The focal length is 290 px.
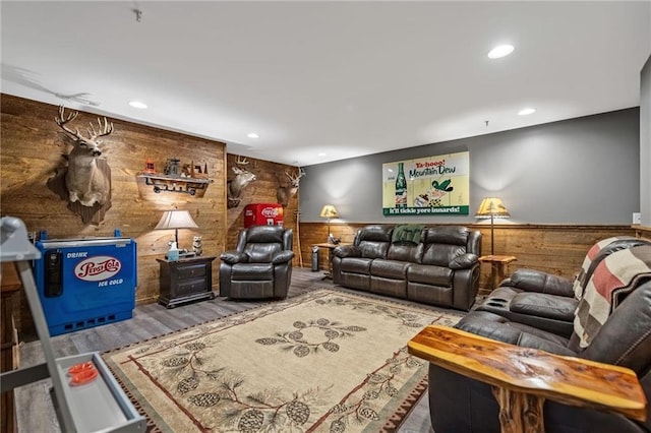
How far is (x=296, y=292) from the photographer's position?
4.45 metres

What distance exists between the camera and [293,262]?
22.4ft

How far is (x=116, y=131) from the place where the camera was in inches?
144

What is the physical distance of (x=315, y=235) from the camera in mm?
6668

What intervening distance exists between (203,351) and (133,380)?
532 mm

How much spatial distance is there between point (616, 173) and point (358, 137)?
10.7ft

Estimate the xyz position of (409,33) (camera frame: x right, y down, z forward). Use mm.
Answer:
(587, -1285, 2000)

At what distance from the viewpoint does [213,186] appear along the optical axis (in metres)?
4.68

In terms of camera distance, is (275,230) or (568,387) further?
(275,230)

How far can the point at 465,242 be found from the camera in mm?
4090

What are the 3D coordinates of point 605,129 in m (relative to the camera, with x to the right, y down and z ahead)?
(3.43, -1.06, 3.49)

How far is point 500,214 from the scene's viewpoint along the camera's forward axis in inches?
155

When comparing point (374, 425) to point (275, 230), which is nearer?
point (374, 425)

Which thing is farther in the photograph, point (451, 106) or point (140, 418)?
point (451, 106)

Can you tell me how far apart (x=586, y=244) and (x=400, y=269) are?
7.63 feet

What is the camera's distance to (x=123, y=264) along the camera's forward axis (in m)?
3.33

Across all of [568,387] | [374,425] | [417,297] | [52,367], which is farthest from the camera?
[417,297]

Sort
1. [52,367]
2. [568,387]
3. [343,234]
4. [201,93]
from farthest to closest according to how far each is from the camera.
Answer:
[343,234], [201,93], [568,387], [52,367]

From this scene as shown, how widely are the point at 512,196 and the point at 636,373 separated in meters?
3.63

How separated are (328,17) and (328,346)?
2.55m

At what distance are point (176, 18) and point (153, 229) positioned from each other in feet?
9.69

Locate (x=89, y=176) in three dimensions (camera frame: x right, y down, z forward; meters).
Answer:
(-2.71, -0.46, 3.27)

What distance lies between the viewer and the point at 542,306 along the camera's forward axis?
6.34 feet
